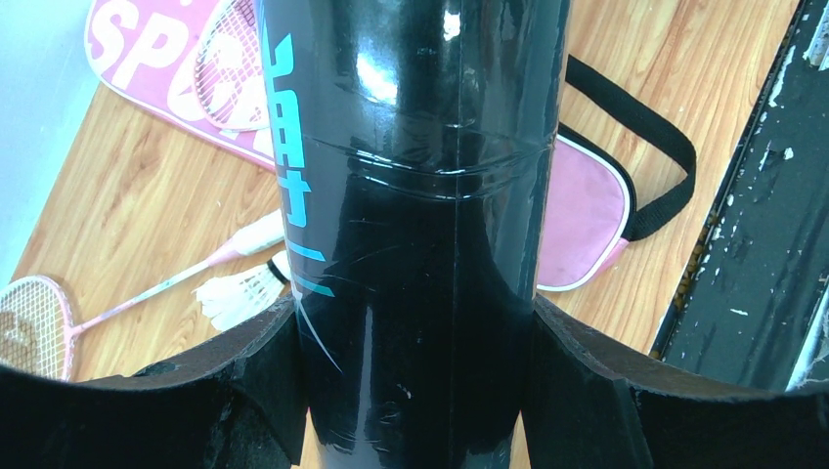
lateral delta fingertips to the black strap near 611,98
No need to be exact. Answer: right 14 centimeters
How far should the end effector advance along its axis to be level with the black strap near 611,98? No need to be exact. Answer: 19 centimeters
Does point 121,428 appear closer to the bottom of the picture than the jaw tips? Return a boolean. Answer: true
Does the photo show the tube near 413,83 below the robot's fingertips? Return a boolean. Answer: false
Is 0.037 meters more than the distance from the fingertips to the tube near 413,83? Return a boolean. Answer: false
